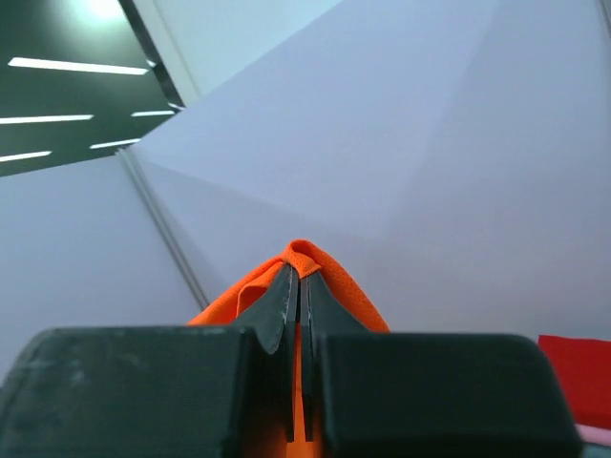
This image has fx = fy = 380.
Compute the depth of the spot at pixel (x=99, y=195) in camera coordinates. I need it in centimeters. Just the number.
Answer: 108.4
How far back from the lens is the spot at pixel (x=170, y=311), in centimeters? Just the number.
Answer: 115.3
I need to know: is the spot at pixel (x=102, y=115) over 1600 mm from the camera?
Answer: yes
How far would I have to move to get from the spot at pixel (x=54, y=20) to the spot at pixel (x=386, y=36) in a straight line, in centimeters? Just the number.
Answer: 266.9
